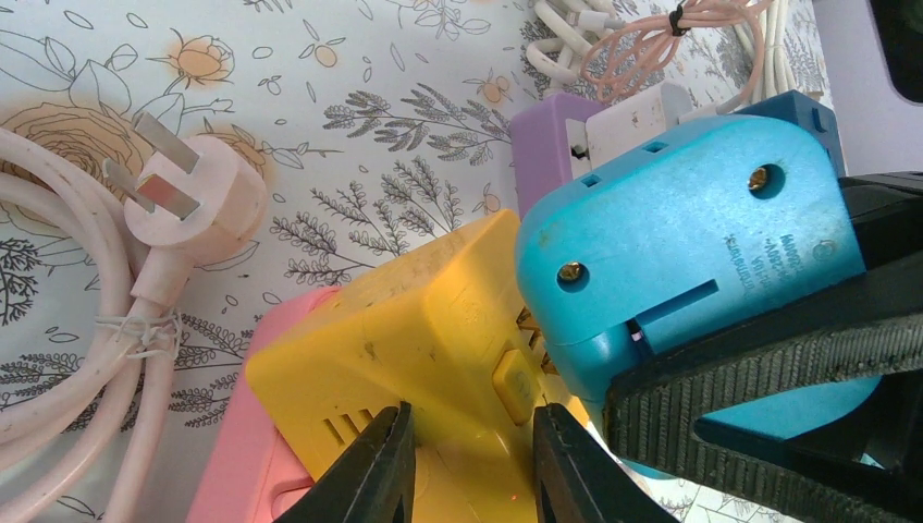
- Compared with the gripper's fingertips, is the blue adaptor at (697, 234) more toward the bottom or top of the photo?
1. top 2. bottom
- 1. top
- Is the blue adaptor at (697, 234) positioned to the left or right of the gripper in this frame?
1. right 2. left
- 1. right
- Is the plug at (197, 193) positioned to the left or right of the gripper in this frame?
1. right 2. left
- 2. left
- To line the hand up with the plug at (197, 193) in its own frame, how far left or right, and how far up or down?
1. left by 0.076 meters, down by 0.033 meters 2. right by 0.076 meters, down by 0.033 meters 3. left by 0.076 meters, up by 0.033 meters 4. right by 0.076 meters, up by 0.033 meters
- 3. left by 0.076 meters, up by 0.033 meters
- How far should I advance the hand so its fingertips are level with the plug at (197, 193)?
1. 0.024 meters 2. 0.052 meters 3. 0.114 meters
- 2. 0.052 meters
